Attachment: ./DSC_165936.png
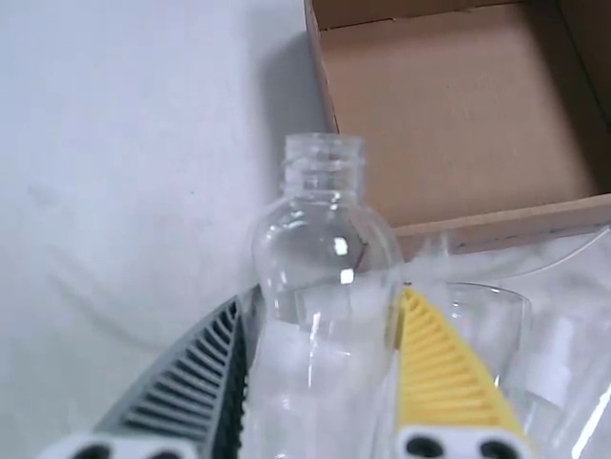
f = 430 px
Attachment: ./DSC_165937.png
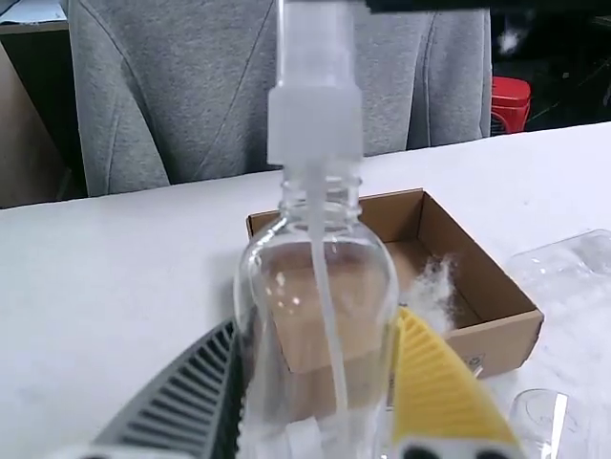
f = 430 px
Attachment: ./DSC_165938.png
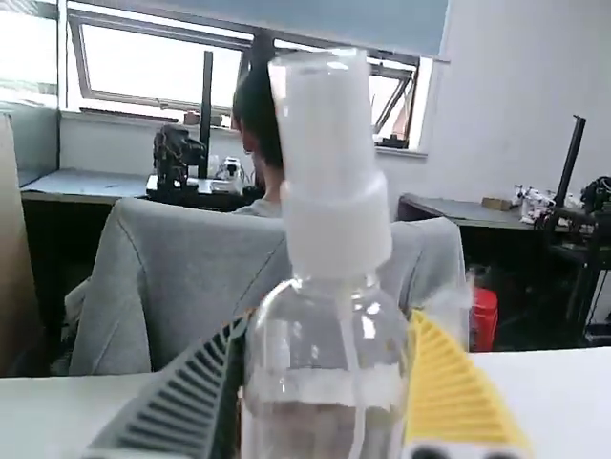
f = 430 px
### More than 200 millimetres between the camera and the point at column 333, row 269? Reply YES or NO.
NO.

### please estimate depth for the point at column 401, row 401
106 millimetres.

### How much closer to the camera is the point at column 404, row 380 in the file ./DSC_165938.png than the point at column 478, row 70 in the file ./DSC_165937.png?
433 millimetres.

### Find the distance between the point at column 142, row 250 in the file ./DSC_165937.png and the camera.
409 millimetres.

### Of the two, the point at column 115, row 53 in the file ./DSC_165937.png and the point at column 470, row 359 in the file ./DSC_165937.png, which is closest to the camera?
The point at column 470, row 359 in the file ./DSC_165937.png.

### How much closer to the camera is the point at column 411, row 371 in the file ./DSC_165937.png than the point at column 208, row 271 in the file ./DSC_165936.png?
128 millimetres.

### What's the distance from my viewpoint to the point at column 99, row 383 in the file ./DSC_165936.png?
212 millimetres.

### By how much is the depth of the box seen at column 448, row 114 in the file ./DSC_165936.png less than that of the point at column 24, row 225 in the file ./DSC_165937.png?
204 millimetres.

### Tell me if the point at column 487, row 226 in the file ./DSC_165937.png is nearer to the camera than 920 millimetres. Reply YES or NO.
YES.

